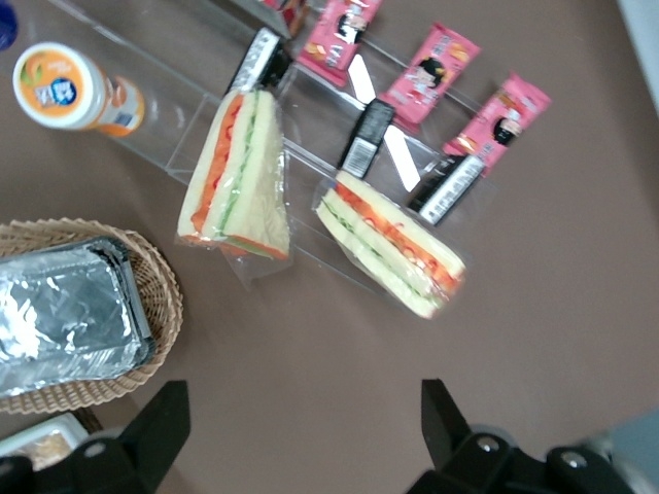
Operator: How far is the greener sandwich at x=240, y=175 laterally from where the fingertips are?
Robot: About 58mm to the left, I think.
Operator: Please report the distance between the lens and the greener sandwich at x=240, y=175.
Robot: Somewhere near 286mm.
